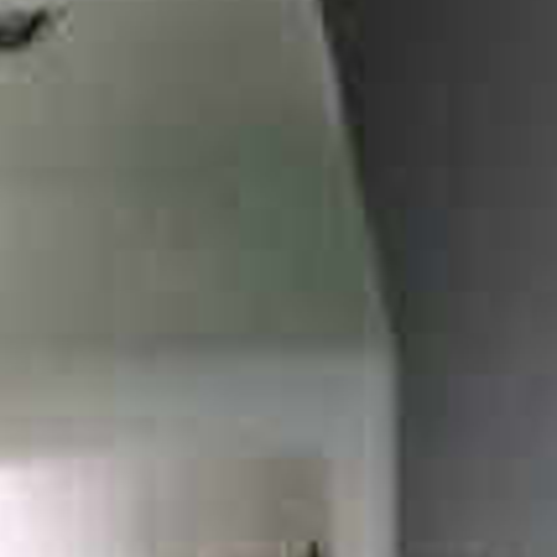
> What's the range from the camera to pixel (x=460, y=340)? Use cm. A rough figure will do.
That's 19 cm.
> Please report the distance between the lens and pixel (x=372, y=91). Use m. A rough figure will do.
I'd estimate 0.18 m.
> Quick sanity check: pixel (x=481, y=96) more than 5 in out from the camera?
yep
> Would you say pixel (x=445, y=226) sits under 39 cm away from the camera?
yep
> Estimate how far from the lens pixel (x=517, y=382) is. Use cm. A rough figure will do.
Around 19 cm.
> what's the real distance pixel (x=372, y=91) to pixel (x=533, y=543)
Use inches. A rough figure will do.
3 in or so.
